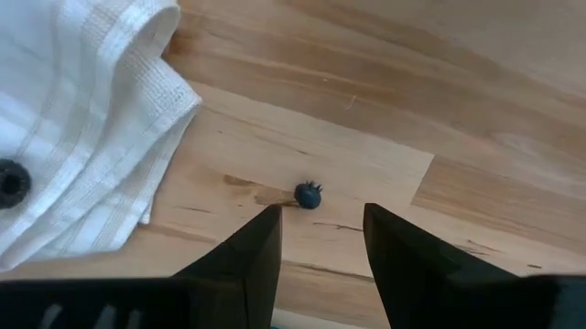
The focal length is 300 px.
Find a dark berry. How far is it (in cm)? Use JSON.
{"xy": [308, 191], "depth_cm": 15.6}
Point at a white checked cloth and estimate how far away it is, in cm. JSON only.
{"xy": [98, 104], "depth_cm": 12.1}
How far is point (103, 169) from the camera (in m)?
0.143
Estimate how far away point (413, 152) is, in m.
0.160
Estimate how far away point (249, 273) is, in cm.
6.1
